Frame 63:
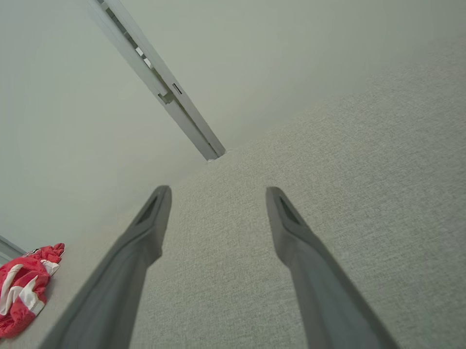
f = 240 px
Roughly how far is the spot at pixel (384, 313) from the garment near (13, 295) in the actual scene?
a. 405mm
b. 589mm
b
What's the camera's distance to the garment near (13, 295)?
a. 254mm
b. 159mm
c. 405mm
c
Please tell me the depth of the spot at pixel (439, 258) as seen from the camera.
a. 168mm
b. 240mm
a
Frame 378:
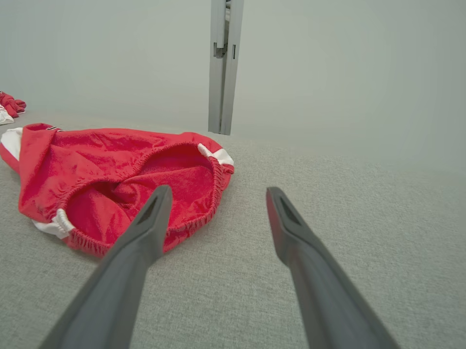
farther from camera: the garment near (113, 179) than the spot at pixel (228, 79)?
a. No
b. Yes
a
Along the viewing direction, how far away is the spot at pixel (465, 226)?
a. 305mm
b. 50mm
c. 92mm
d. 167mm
a
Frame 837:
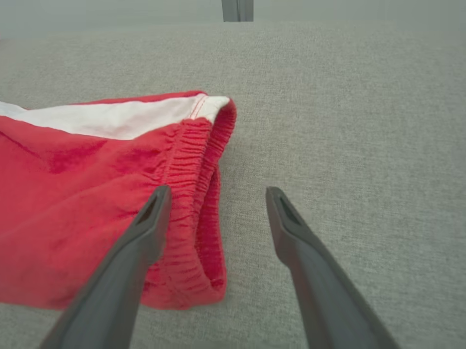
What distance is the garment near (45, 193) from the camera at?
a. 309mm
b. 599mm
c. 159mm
c
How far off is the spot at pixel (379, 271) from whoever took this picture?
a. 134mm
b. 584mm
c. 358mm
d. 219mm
a
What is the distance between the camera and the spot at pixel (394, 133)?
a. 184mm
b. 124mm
a
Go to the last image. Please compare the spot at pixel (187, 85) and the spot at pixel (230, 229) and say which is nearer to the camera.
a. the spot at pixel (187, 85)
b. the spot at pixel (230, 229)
b
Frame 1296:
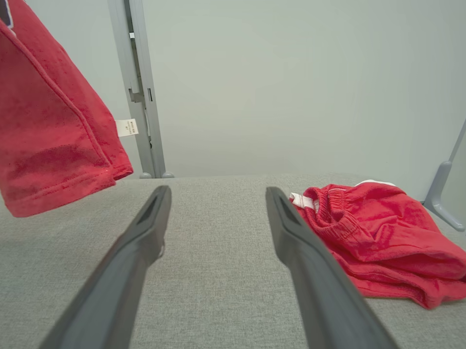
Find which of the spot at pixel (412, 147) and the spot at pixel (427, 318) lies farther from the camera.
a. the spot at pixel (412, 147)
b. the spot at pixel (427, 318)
a
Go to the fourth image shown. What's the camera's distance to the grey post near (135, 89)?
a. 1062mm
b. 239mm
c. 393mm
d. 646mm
d
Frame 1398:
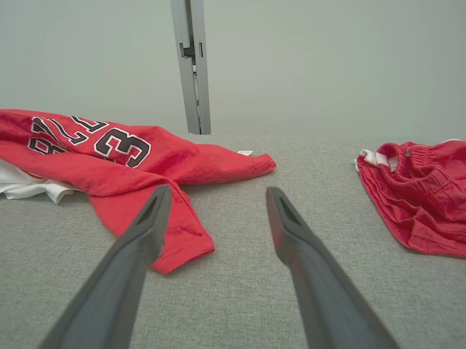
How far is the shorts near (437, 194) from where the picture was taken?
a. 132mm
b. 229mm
b
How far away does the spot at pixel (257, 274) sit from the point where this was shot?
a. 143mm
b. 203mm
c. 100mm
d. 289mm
b
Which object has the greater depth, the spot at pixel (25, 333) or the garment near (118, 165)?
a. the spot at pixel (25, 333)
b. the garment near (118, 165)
b
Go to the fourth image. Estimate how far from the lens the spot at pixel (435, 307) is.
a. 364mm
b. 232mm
b
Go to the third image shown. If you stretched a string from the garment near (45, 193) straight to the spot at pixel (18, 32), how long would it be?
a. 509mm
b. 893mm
b
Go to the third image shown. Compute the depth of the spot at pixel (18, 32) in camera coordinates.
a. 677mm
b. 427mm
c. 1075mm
a
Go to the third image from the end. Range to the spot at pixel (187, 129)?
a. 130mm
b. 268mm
a
